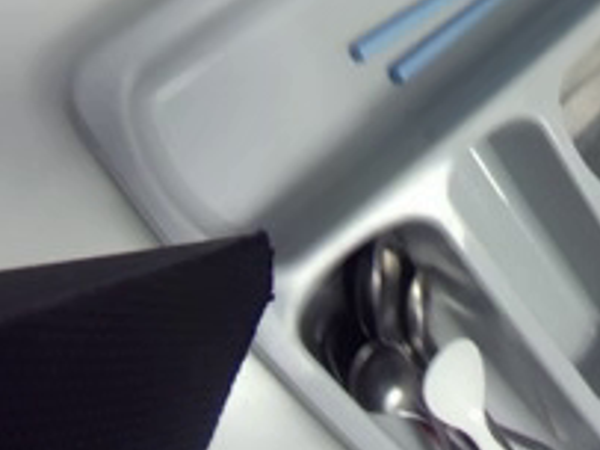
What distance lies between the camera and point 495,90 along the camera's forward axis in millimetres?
214

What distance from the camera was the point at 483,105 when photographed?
210mm

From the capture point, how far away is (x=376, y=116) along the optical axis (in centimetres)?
24.2

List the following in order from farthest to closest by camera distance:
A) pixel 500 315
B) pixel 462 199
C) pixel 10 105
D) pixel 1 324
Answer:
1. pixel 462 199
2. pixel 500 315
3. pixel 10 105
4. pixel 1 324

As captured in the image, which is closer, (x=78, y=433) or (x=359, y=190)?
(x=78, y=433)

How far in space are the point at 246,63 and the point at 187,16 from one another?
0.04 meters

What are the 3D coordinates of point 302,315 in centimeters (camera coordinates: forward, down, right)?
(21.5, 2.9, 0.0)

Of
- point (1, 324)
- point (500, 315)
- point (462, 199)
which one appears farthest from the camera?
point (462, 199)

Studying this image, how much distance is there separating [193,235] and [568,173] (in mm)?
130

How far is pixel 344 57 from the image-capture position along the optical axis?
23.7cm

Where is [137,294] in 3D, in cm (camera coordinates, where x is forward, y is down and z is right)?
(7.6, 0.8, -1.9)

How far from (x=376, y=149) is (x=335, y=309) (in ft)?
0.19

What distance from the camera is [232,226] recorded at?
225mm

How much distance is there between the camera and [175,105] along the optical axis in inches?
8.54

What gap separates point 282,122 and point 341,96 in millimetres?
25

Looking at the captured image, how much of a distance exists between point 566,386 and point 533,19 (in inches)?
5.84

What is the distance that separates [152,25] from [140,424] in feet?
0.43

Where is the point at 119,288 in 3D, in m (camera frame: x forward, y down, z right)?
(0.073, 0.008, -0.020)

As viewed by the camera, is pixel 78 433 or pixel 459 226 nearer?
pixel 78 433

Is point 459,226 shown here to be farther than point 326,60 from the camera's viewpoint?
No

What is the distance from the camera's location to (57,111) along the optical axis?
8.11 inches

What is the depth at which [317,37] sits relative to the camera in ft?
0.76

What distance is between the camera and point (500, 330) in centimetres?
23.1
